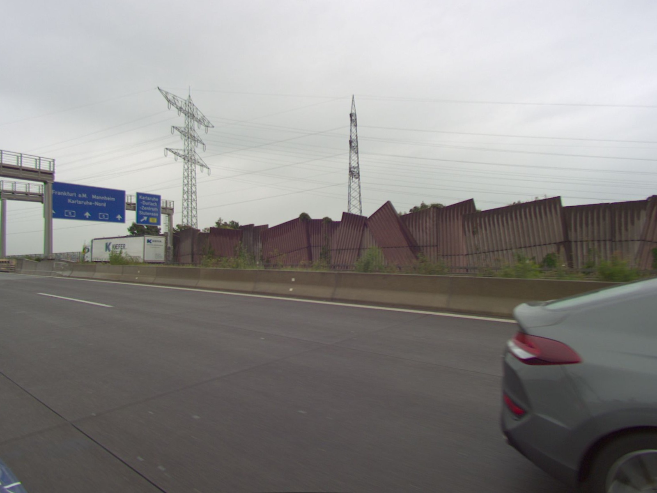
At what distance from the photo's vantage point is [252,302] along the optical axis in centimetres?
1152

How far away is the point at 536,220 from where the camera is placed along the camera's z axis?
28.5 m

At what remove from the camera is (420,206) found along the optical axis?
39.8 meters

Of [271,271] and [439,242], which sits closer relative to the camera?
[271,271]

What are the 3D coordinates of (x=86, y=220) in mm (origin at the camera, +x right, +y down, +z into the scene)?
(-28666, -3054, 46792)

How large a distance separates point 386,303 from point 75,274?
22.0 m

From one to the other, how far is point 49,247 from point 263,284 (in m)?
26.8

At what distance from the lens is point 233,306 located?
1095 cm

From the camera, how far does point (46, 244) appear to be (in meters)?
31.9

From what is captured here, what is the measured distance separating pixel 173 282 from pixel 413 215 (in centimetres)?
2183

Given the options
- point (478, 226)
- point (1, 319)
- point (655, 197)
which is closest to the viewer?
point (1, 319)

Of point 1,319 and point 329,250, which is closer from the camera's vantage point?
point 1,319

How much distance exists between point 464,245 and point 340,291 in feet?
72.1

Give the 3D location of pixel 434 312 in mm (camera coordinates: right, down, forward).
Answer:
(2429, 1475, 9652)

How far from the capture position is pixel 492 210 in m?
30.2

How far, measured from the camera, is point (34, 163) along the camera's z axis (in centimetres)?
3127

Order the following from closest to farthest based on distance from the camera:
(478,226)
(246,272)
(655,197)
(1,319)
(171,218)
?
(1,319)
(246,272)
(655,197)
(478,226)
(171,218)

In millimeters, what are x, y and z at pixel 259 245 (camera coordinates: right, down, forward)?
(-7777, -152, 45569)

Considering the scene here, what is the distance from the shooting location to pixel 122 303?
1158cm

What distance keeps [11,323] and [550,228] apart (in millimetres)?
29139

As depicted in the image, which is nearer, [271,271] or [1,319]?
[1,319]

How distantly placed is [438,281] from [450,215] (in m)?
23.2

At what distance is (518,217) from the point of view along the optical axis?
95.8 ft
